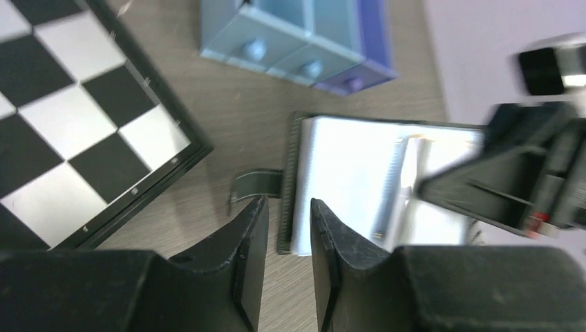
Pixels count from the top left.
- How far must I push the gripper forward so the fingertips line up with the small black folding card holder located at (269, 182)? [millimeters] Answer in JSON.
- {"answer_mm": 44}
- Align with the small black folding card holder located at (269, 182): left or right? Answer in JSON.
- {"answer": "left"}
